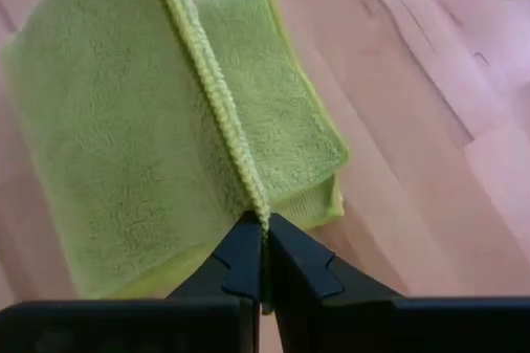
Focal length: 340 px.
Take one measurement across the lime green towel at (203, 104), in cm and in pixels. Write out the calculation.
Real span ≈ 14.7 cm
Edge pixels: (34, 161), (302, 71)
Span in the image = √((302 − 34)² + (161 − 71)²) = 283 px
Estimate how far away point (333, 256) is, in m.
0.076
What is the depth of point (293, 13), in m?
0.216
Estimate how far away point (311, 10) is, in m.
0.217
